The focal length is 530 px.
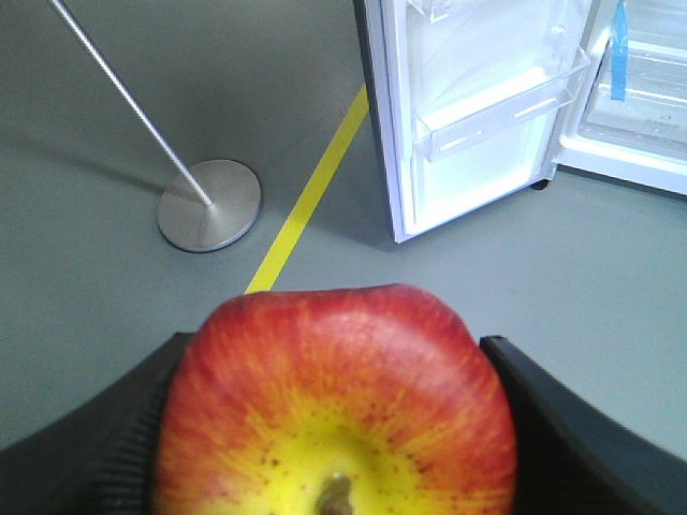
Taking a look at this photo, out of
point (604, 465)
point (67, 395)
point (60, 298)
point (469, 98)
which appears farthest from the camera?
point (60, 298)

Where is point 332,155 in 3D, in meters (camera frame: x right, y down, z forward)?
(-0.028, -0.229, 1.443)

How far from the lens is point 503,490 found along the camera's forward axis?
9.0 centimetres

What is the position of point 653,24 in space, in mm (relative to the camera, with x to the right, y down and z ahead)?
(611, -423, 1051)

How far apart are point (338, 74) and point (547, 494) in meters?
1.60

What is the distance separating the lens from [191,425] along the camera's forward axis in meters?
0.09

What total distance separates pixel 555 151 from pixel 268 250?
70.2 centimetres

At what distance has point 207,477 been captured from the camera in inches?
3.36

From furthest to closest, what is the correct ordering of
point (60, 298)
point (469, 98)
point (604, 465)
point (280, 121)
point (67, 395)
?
point (280, 121) → point (60, 298) → point (67, 395) → point (469, 98) → point (604, 465)

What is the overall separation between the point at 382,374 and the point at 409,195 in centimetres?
96.5

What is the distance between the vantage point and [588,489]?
0.07 metres

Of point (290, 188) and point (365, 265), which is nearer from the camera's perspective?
point (365, 265)

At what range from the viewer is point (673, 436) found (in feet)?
3.22

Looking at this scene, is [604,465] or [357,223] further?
[357,223]

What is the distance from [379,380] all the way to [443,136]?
2.585 feet

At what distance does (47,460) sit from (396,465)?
5.2 centimetres

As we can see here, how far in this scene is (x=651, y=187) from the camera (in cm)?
124.1

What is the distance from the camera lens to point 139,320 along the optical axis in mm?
1282

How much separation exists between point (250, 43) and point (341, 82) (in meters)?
0.38

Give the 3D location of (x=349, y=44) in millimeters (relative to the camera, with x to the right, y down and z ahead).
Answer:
(21, -602, 1648)

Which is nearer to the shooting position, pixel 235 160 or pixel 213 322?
pixel 213 322

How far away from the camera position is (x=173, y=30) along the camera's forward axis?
5.998ft

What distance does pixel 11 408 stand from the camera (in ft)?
4.00
